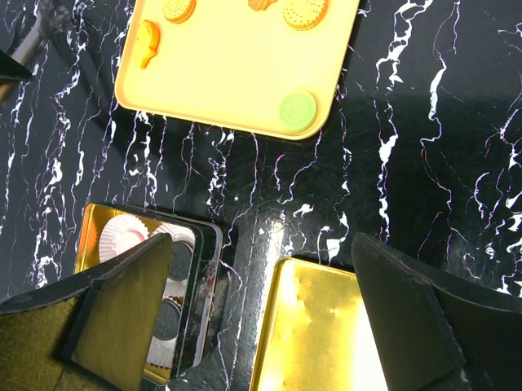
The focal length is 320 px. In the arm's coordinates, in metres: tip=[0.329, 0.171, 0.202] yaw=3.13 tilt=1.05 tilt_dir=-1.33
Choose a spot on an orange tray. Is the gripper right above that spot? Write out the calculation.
Orange tray: pixel (225, 65)
Where the gripper would land: (339, 239)
Offset right in the image ≈ -0.124 m
Offset up in the image ≈ 0.212 m
Image right, in the arm's axes = (cos(yaw), sin(yaw)) = (cos(3.13), sin(3.13)) = (-1.000, 0.012)
Image up, in the arm's axes = (-sin(yaw), cos(yaw)) = (-0.012, -1.000)
Move = offset right × image right + offset up × image up = -0.124 × (-1.000, 0.012) + 0.212 × (-0.012, -1.000) = (0.121, -0.213) m
Goal = tip + move = (0.329, 0.171) + (0.121, -0.213) = (0.450, -0.042) m
Length of the move = √(0.121² + (-0.213)²) = 0.245 m
Lined up (within 0.02 m)? 0.245 ≥ 0.02, so no
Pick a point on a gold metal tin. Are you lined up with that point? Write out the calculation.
Gold metal tin: pixel (316, 346)
Where the gripper would land: (339, 239)
Offset right in the image ≈ -0.028 m
Offset up in the image ≈ -0.107 m
Image right, in the arm's axes = (cos(yaw), sin(yaw)) = (cos(3.13), sin(3.13)) = (-1.000, 0.012)
Image up, in the arm's axes = (-sin(yaw), cos(yaw)) = (-0.012, -1.000)
Move = offset right × image right + offset up × image up = -0.028 × (-1.000, 0.012) + (-0.107) × (-0.012, -1.000) = (0.029, 0.107) m
Goal = tip + move = (0.329, 0.171) + (0.029, 0.107) = (0.358, 0.278) m
Length of the move = √(0.029² + 0.107²) = 0.111 m
Lined up (within 0.02 m)? 0.111 ≥ 0.02, so no
